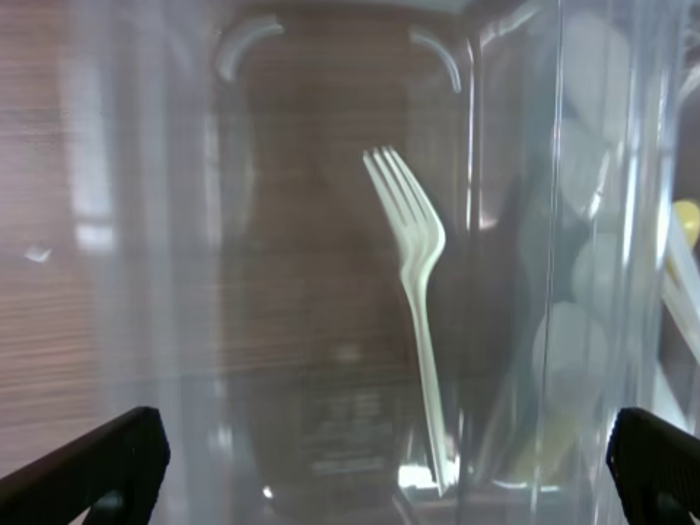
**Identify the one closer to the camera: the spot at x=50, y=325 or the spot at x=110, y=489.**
That's the spot at x=110, y=489.

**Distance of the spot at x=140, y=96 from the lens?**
Maybe 7.7 inches.

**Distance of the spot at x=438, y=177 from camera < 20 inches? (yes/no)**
yes

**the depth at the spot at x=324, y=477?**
It's roughly 9.0 inches from the lens.

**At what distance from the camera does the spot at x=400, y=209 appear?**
It's 8.4 inches away.

